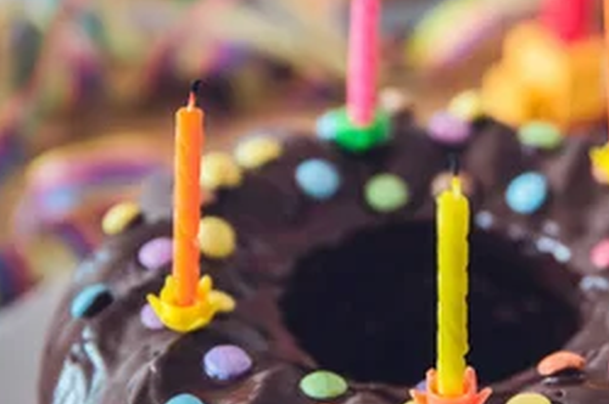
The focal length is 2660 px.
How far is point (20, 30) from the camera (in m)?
0.99
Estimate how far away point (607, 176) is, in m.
0.75
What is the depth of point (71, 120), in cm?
100.5
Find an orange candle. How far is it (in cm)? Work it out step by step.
Position in the image: (186, 200)
Edges: (183, 305), (193, 83)
Size in the image = sqrt((193 - 183)^2 + (305 - 83)^2) = 222 px
Actual size ≈ 5.6 cm
Distance from the camera = focal length * actual size / size in the image = 2660 * 5.6 / 222 = 67.1 cm
